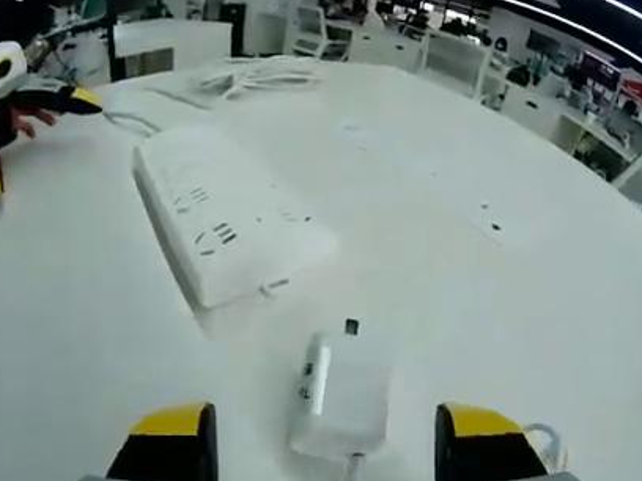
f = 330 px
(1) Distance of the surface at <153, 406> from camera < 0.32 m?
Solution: Yes.
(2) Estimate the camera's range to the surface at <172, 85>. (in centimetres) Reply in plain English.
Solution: The camera is separated from the surface at <172, 85> by 52.1 cm.
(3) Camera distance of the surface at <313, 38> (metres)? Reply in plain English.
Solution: The camera is separated from the surface at <313, 38> by 2.858 m.
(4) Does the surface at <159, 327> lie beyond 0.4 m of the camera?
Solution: No.
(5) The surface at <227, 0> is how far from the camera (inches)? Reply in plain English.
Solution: The range from the camera to the surface at <227, 0> is 137.2 in.
